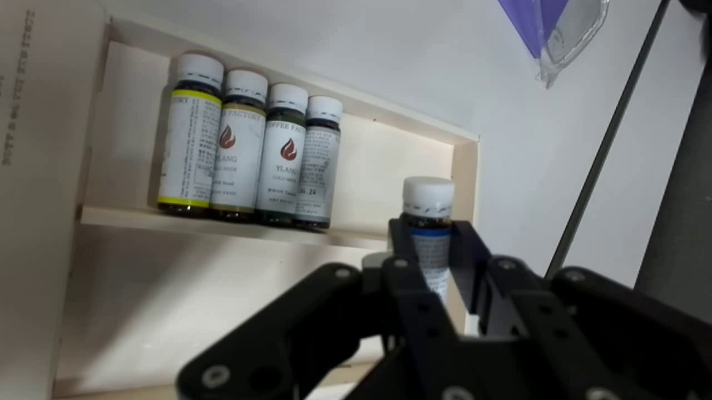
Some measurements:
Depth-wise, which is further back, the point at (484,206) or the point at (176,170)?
the point at (484,206)
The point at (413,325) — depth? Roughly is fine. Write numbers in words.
nine centimetres
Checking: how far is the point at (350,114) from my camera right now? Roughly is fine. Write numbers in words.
twenty-eight centimetres
